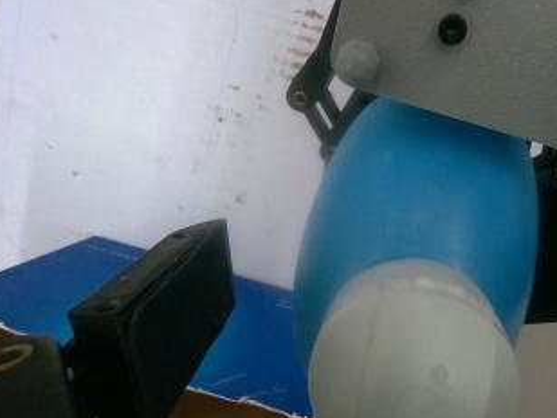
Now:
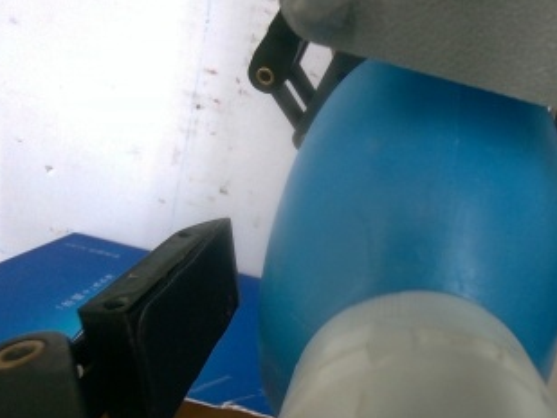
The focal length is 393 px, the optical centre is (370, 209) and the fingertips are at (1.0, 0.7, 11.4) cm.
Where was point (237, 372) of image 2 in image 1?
[250, 369]
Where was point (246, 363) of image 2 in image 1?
[258, 360]
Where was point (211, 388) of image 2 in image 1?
[229, 383]
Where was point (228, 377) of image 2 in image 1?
[243, 374]
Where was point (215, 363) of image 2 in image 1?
[230, 360]
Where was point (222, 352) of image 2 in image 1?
[236, 350]
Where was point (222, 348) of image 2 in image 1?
[234, 347]
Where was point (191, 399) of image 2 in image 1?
[213, 393]
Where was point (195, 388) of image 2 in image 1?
[212, 383]
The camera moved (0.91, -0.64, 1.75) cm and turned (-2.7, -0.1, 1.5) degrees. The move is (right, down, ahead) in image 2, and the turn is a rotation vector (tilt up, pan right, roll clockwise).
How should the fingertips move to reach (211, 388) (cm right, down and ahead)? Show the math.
In image 1: (229, 383)
Lens distortion: small
Without the rotation = (229, 383) rotated by (2.7, 0.1, -1.5) degrees = (237, 365)
Parallax in x = 237 - 211 = 26 px
Pixels from centre = 237 - 370 = -133 px
Depth = (focal length * move right - pixels from centre * move ahead) / parallax = (393 * 0.91 - (-133) * 1.75) / 26 = (357.63 - (-232.75)) / 26 = 590.38 / 26 = 22.7 cm
Right of the camera: about -9.2 cm
Down from the camera: about 10.5 cm
Offset = (right, down, depth) - fingertips = (-9.2, 10.5, 22.7) - (1.0, 0.7, 11.4) = (-10.2, 9.8, 11.3) cm
Between the fingers? no
